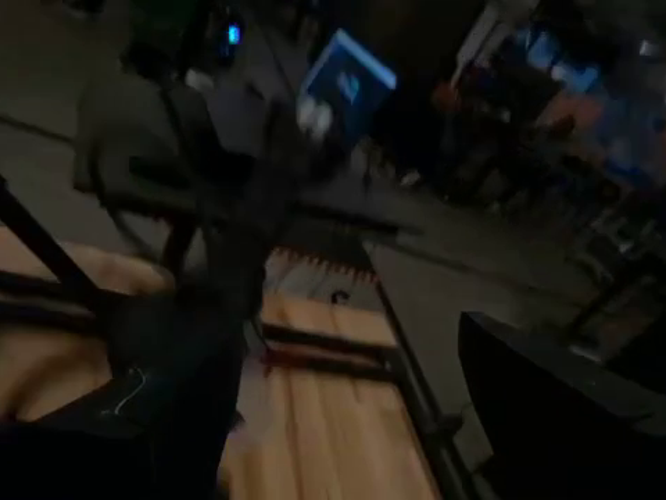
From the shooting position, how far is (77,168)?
76.8 cm

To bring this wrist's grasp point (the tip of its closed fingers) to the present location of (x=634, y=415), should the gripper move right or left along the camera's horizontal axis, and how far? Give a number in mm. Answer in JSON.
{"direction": "right", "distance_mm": 36}

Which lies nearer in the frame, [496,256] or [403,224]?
[403,224]

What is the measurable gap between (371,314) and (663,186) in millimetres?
2814

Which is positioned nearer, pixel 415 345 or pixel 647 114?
pixel 415 345

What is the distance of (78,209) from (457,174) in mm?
3697

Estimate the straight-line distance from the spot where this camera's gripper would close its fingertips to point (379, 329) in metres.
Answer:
0.842

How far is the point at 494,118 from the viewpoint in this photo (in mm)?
4474

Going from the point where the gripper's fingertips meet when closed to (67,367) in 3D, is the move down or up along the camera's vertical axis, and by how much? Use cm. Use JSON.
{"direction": "down", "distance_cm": 13.0}

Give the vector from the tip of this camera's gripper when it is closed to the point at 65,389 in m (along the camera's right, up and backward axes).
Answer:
(-0.331, -0.151, -0.421)

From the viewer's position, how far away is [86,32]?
366.0cm

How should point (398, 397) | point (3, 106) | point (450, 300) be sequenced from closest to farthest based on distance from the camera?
1. point (398, 397)
2. point (3, 106)
3. point (450, 300)

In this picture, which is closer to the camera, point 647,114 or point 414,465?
point 414,465

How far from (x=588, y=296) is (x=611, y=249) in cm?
65.0

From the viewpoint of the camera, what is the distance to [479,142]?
4587 millimetres

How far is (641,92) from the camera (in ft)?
15.267

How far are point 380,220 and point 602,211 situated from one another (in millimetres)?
4862

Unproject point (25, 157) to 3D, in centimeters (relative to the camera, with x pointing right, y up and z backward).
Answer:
(-153.3, 46.0, -215.7)

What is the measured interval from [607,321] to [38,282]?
3.777 m

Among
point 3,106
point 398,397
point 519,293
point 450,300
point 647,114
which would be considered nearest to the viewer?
point 398,397

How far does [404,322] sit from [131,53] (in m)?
2.973

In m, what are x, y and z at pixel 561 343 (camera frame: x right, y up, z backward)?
(1.545, -0.638, -3.136)

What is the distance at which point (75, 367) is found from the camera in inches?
22.00

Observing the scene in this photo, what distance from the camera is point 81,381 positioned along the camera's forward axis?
21.55 inches

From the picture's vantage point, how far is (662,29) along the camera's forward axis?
4.438m

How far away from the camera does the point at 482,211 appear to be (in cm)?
503.1

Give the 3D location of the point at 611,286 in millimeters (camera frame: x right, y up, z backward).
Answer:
(1906, -253, -3185)
